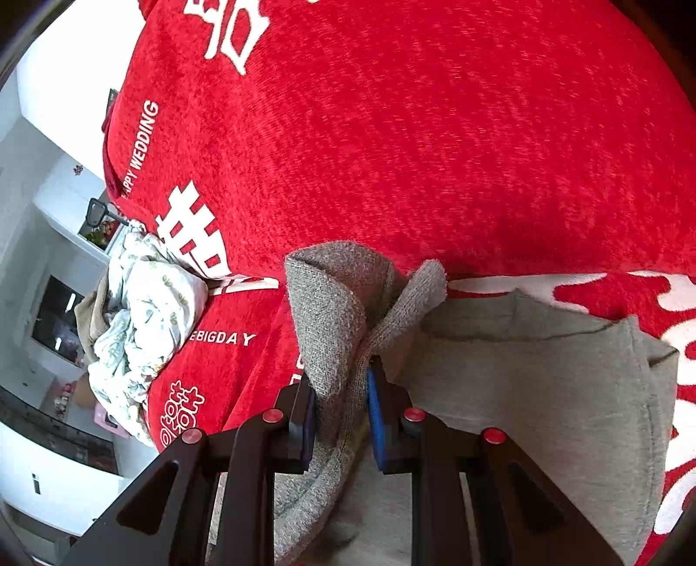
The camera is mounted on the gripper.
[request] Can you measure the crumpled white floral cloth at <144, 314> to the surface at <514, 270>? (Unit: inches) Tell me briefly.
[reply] 30.2 in
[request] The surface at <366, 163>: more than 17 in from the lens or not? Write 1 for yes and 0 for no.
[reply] 0
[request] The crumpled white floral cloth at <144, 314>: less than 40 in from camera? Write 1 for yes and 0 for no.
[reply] 1
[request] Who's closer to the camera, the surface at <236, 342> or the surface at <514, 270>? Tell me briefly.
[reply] The surface at <514, 270>.
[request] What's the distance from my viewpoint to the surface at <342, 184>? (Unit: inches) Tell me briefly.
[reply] 8.0 in or so.
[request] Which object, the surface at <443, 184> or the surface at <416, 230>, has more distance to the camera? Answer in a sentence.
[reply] The surface at <416, 230> lies farther out.
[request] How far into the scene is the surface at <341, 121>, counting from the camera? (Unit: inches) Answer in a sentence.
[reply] That's 6.4 in.
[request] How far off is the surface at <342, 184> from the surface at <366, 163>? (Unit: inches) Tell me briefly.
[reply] Just about 1.2 in.
